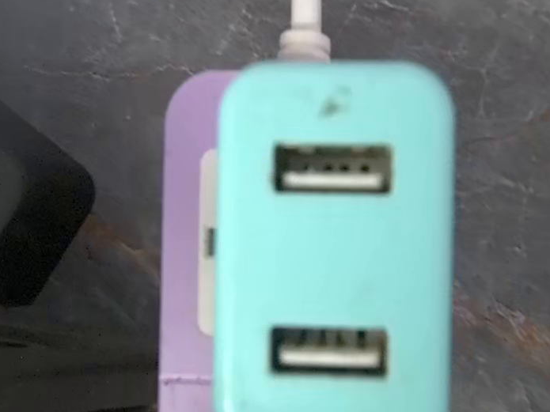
the point at 160,107 depth estimate: 17.3 cm.
the point at 517,236 depth estimate: 14.8 cm.
the point at 83,124 depth estimate: 17.9 cm.
the point at 491,383 depth estimate: 14.8 cm.
the point at 155,109 depth estimate: 17.4 cm.
the point at 463,24 depth estimate: 15.4 cm.
the point at 491,383 → the point at 155,109 length: 12.9 cm.
the point at 43,67 depth value: 18.3 cm.
